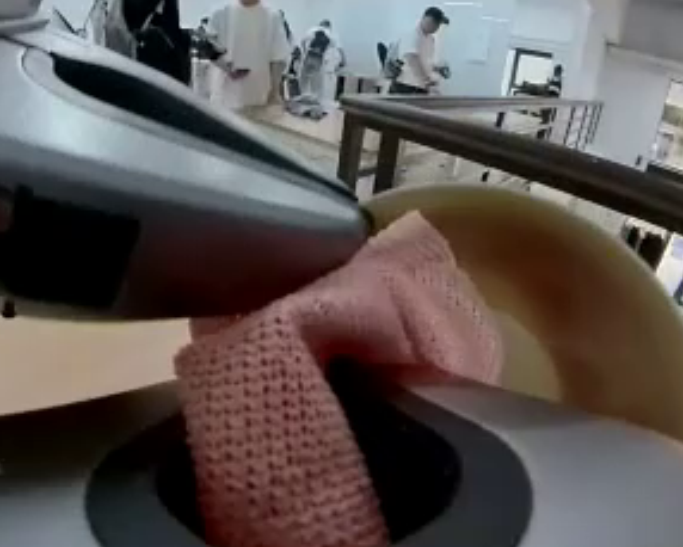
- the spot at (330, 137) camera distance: 1532 millimeters
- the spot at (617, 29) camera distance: 4697 millimeters
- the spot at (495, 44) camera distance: 4431 millimeters
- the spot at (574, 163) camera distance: 629 millimeters
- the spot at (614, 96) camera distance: 5372 millimeters
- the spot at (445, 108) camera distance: 1305 millimeters
